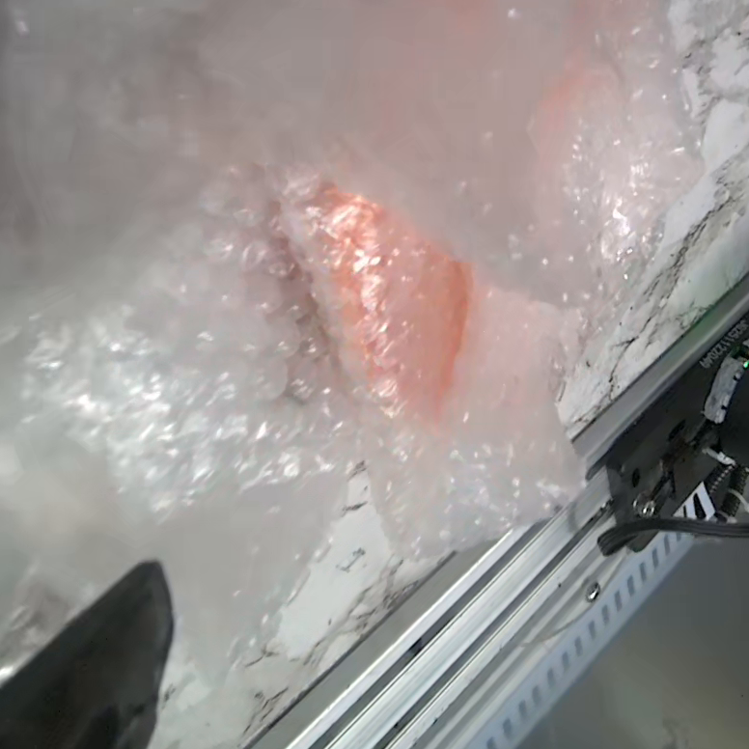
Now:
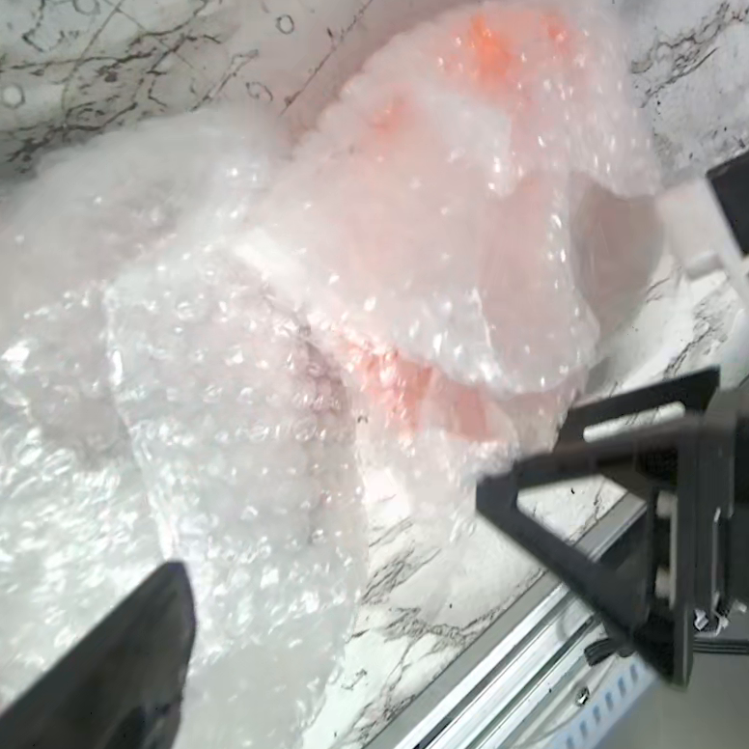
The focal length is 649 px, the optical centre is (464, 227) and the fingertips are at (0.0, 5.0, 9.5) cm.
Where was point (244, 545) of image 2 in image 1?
[199, 380]
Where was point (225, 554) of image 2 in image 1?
[172, 385]
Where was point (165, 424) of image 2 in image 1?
[91, 205]
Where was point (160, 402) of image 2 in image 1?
[85, 175]
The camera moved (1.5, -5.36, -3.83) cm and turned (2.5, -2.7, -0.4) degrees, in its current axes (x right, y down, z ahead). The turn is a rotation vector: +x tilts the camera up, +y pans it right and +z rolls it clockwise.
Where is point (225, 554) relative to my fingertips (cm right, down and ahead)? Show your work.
In image 1: (172, 385)
Lens distortion: small, but non-square pixels can throw off triangulation
Depth by eye ≈ 17.3 cm
Right of the camera ≈ -6.4 cm
Down from the camera ≈ 8.2 cm
From the fingertips = (right, down, depth) - fingertips = (-6.4, 8.2, 17.3) - (0.0, 5.0, 9.5) = (-6.4, 3.2, 7.8) cm
Between the fingers? no
